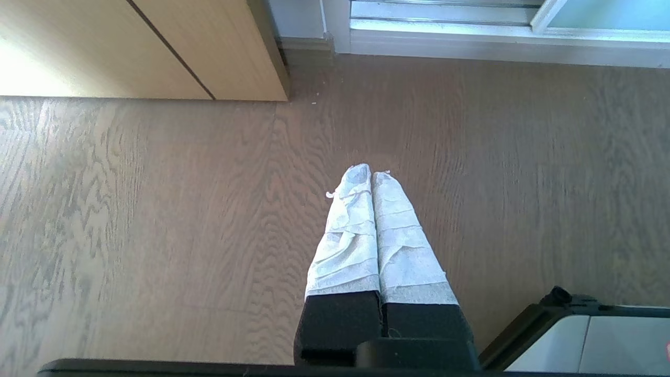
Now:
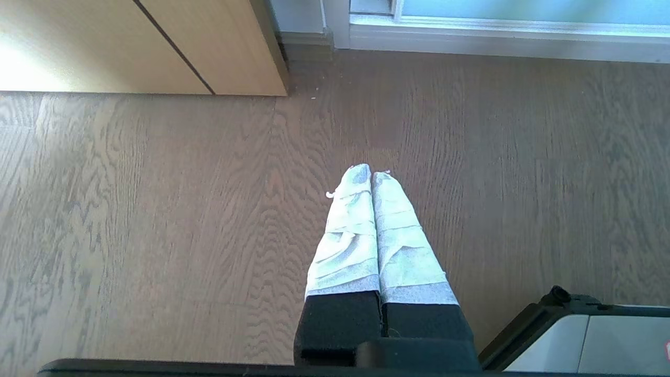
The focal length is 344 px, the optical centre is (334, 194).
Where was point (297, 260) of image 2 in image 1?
[297, 266]
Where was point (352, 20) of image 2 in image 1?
[352, 25]
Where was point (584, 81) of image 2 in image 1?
[586, 86]
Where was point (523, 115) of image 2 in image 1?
[524, 121]
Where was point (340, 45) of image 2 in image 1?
[341, 50]
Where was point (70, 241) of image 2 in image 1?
[71, 246]
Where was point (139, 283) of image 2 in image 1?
[139, 289]
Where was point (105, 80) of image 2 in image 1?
[105, 85]
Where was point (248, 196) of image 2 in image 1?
[248, 201]
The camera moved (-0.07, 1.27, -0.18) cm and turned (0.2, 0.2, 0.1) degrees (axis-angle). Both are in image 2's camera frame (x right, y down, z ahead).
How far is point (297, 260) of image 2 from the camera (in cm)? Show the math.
Same point in image 1: (297, 266)
Lens distortion: small
Corrected for the turn = (297, 266) rotated by (-0.2, -0.2, -0.1) degrees = (296, 267)
Parallax in y = 267 - 260 = 7 px, too small to triangulate
Depth ≈ 64.1 cm
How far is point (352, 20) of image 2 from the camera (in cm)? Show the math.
Same point in image 1: (352, 25)
Lens distortion: small
Corrected for the turn = (352, 25) rotated by (-0.2, -0.2, -0.1) degrees = (350, 26)
Parallax in y = 26 - 20 = 6 px, too small to triangulate
Depth ≈ 67.5 cm
